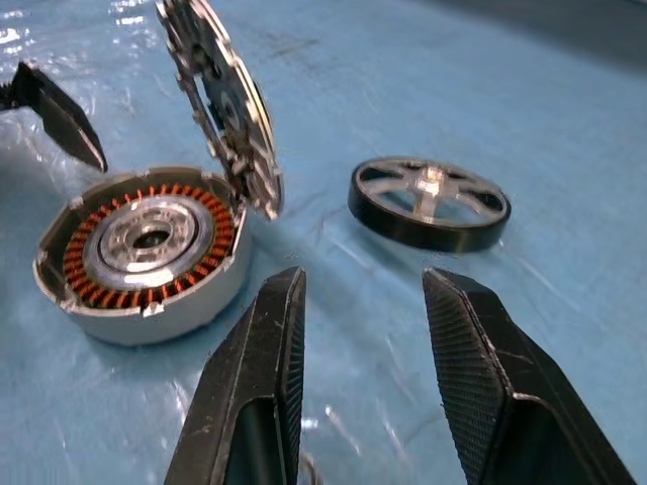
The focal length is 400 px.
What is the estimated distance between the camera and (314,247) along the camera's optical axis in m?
0.220

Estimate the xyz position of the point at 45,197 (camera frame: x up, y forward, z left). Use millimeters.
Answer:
(29, 249, 171)

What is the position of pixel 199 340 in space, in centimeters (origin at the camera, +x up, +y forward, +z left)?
(-4.4, 18.4, 5.5)

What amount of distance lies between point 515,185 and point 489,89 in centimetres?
12.5

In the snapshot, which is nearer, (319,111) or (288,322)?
(288,322)

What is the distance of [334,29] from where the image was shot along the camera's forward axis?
0.423m

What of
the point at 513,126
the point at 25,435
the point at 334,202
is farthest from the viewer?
the point at 513,126

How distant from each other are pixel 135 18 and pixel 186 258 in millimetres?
416

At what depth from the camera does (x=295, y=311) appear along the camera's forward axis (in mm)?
78

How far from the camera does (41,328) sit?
0.187 meters

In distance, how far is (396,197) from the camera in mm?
200

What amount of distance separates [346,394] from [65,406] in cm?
11.6

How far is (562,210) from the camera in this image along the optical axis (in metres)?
0.238

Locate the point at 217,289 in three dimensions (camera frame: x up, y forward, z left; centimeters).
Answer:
(-2.0, 17.2, 4.3)

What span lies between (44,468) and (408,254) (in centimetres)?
18.3

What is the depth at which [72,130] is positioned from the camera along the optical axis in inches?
8.22

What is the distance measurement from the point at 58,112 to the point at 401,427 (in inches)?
9.02

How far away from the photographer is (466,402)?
0.239 ft

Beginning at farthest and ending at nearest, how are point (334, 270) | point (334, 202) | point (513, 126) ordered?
1. point (513, 126)
2. point (334, 202)
3. point (334, 270)

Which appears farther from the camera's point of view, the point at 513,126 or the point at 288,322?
the point at 513,126

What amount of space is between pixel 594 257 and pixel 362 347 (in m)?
0.139

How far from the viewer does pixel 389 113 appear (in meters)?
0.311

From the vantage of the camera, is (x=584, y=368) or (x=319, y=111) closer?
(x=584, y=368)
